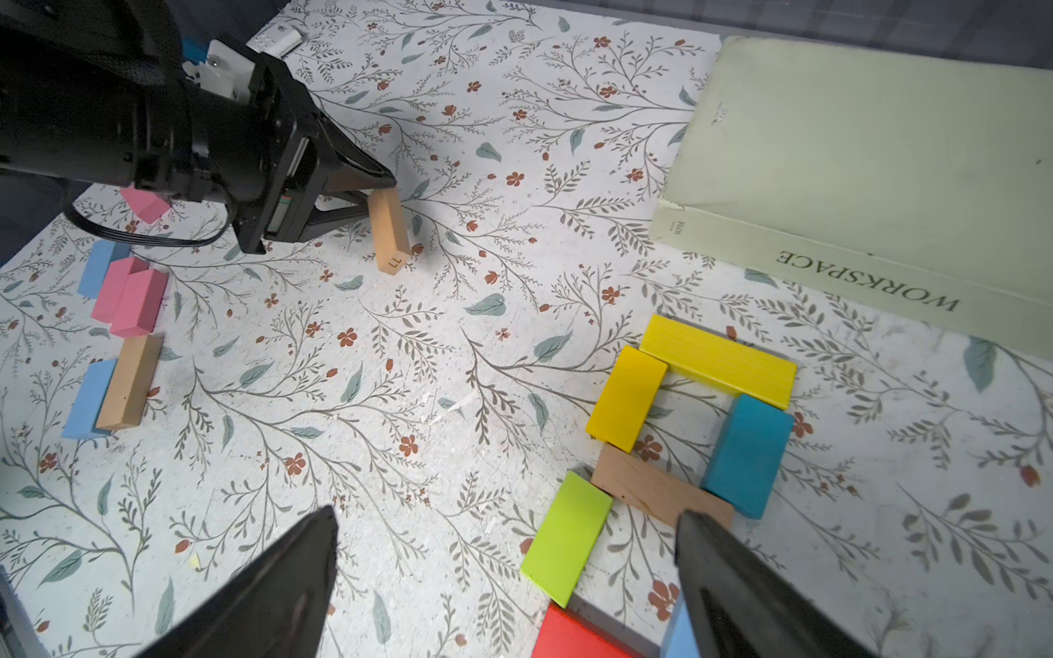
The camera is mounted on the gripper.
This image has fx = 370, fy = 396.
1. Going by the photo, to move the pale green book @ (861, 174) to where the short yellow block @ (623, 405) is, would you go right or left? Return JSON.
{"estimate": "left"}
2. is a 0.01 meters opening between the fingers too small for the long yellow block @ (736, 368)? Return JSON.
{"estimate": true}
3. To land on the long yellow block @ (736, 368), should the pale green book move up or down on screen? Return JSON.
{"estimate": "down"}
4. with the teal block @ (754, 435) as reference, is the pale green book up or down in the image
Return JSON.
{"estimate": "up"}
